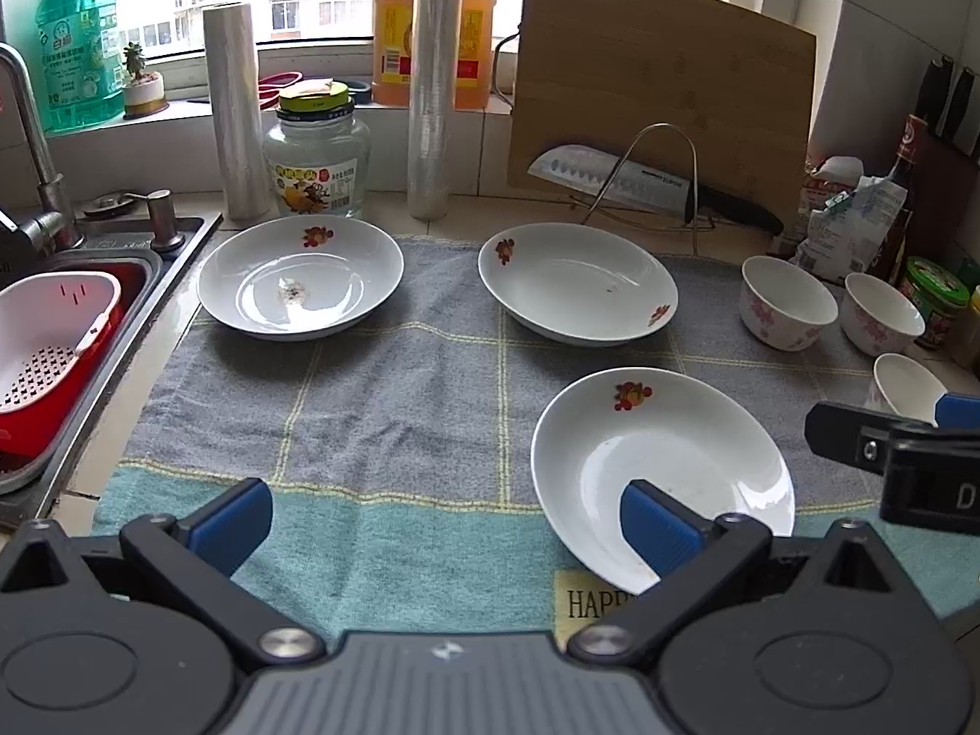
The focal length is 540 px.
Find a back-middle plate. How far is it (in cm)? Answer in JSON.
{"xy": [578, 283], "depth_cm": 49.8}
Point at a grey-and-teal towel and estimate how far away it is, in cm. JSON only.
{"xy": [379, 420], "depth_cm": 36.6}
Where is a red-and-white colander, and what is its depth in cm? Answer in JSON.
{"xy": [29, 361], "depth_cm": 47.3}
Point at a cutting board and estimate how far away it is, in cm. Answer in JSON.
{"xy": [663, 95], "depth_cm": 48.7}
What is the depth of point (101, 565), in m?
0.08
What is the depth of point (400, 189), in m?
0.64
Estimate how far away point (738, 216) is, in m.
0.52
